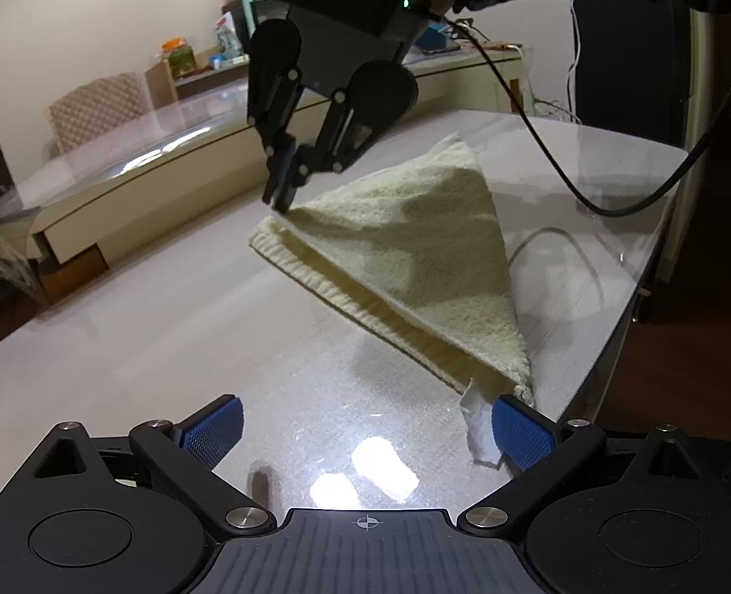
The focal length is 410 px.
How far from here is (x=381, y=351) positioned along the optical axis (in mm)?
200

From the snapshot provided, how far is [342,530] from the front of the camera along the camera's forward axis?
57 mm

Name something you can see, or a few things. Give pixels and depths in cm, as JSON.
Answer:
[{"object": "pale table", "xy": [159, 333], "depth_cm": 24.6}]

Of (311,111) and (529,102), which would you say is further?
(529,102)

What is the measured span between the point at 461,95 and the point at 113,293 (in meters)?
0.62

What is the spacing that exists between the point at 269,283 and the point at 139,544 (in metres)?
0.23

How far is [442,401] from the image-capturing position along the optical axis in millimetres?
169

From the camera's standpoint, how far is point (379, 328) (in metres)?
0.21

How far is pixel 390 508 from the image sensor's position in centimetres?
13.3

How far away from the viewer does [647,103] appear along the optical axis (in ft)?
2.17

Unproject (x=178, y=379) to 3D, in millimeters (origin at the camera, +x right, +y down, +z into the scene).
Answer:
(-104, 46, 207)

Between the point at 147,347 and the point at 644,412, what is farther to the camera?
the point at 644,412

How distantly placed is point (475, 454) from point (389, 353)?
2.75 inches

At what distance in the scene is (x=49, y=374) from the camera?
22.9 centimetres

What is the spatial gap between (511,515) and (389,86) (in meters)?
0.24

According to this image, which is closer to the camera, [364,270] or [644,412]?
[364,270]

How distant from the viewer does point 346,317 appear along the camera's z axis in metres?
0.23

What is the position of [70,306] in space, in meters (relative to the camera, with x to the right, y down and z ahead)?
(-0.277, 0.008, 0.309)
